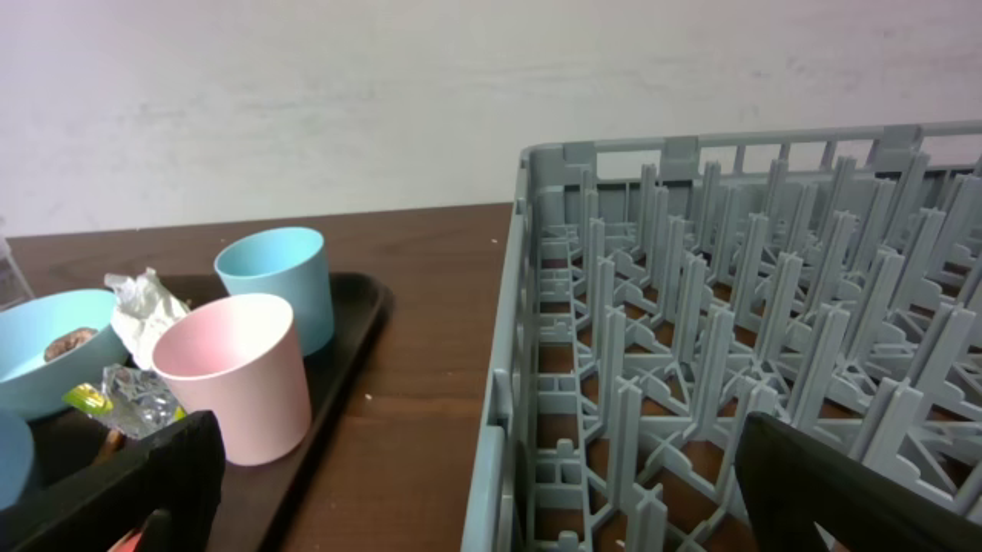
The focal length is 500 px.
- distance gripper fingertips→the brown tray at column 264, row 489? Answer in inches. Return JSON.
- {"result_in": 9.7}
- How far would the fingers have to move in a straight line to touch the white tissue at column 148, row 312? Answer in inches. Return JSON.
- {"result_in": 15.7}
